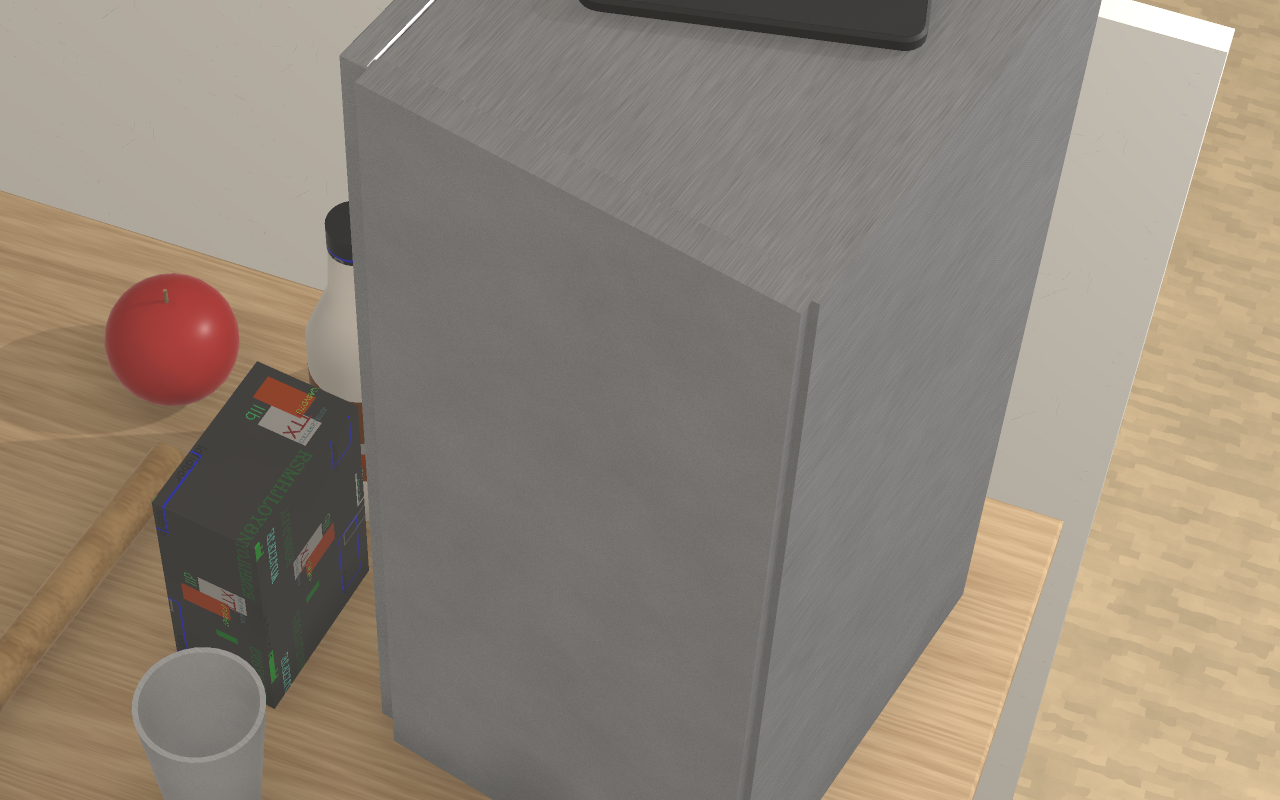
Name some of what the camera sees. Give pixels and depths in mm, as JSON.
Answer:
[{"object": "cup", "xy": [203, 723], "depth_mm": 1542}]

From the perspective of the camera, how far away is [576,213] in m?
1.149

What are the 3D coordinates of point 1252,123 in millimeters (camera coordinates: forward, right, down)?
(3036, 635, -287)

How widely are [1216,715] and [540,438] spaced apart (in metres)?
1.462

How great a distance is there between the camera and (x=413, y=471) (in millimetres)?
1372

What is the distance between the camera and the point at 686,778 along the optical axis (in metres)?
1.432

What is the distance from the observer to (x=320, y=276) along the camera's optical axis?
2.164m

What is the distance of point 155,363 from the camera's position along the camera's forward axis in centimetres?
167.3

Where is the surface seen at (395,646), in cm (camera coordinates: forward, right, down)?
(151.4, -12.6, 12.7)

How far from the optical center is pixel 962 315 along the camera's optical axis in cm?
133.4

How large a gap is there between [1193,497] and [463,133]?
1.709 m

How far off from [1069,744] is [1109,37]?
1.028m

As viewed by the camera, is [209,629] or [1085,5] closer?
[1085,5]

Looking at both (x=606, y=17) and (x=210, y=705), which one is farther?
(x=210, y=705)

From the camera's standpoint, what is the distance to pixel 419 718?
155.8 cm

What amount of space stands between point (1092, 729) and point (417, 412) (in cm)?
139.2

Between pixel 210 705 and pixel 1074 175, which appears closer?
pixel 210 705

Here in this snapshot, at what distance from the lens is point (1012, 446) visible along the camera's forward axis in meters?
2.033
